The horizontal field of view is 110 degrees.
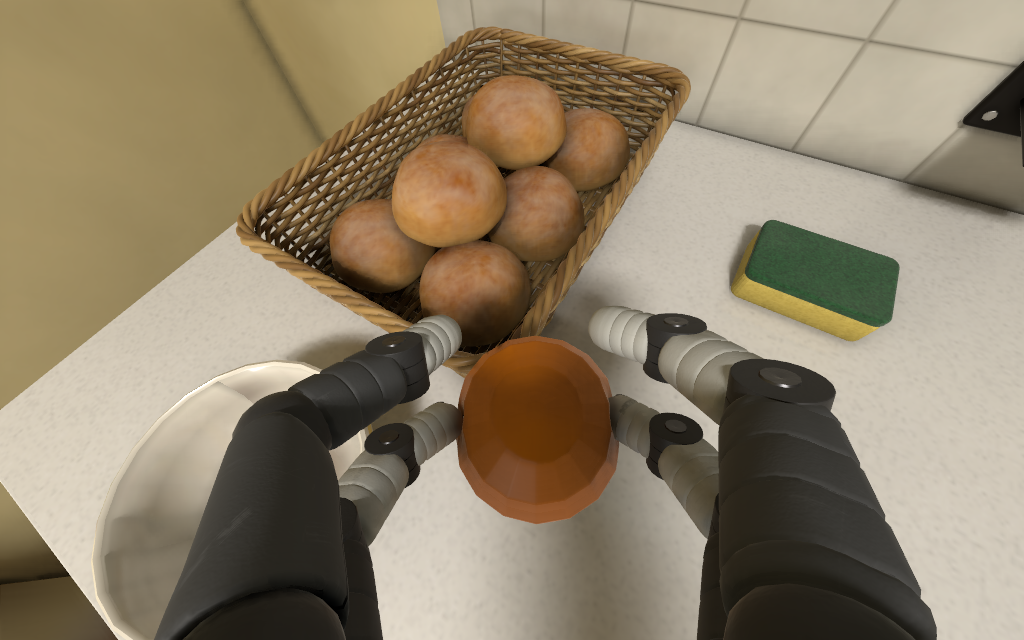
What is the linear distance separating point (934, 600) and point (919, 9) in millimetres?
397

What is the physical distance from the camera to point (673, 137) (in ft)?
1.323

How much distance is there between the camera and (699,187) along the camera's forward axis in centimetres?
36.3

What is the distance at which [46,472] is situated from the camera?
0.862 feet

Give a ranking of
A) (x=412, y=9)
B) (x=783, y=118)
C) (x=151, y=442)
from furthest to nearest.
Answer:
(x=412, y=9), (x=783, y=118), (x=151, y=442)

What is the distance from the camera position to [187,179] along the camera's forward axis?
700 millimetres

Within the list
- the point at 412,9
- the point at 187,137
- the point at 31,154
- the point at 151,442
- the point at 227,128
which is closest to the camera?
the point at 151,442

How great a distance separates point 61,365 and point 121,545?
23.9cm

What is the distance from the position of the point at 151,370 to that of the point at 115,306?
2.000 feet

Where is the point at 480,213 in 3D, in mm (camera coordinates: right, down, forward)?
(-22, -76, 256)

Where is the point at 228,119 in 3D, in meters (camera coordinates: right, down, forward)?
(-0.563, -0.398, 0.715)

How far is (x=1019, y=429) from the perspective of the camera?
238mm

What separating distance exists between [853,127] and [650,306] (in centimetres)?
26.9

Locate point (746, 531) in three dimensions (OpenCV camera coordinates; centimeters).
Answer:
(3.0, 2.7, 4.6)

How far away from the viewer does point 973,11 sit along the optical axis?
0.837 ft

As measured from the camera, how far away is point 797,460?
52 millimetres

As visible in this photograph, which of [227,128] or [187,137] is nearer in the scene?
[187,137]

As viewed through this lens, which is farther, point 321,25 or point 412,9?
point 321,25

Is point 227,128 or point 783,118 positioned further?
point 227,128

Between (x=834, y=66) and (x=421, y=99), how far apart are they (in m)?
0.373

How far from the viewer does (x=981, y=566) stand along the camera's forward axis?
8.06 inches

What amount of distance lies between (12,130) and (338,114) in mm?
459

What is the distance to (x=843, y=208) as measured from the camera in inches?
13.33
